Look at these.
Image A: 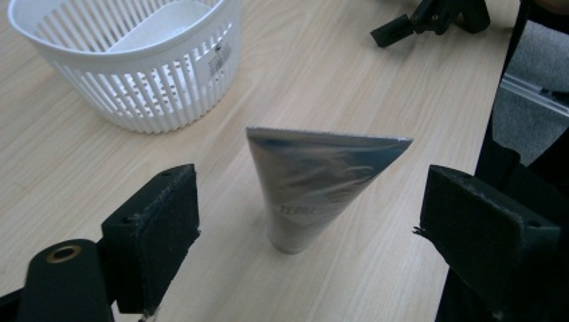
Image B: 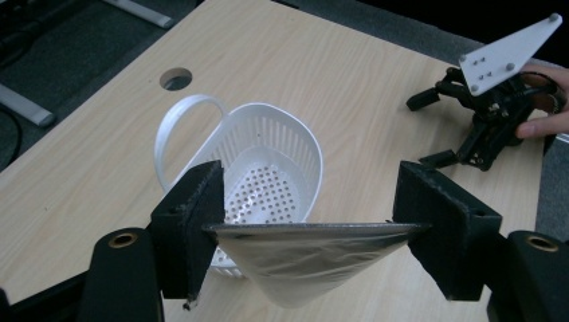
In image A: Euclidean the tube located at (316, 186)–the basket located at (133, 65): 14.0 cm
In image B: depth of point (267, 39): 49.5 cm
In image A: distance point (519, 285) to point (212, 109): 25.8 cm
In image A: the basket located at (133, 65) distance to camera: 18.1 cm
